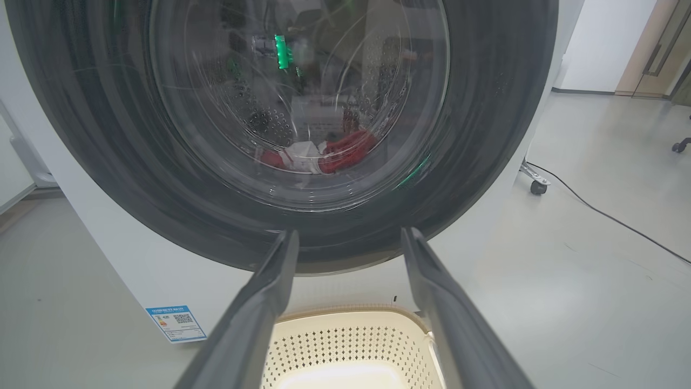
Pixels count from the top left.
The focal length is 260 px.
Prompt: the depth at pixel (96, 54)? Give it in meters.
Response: 0.198 m

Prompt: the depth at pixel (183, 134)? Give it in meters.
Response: 0.285 m

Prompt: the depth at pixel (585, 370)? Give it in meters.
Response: 0.529 m

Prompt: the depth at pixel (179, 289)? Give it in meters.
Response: 0.411 m

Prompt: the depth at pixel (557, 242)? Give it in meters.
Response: 0.857 m

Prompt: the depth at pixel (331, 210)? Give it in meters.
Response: 0.350 m

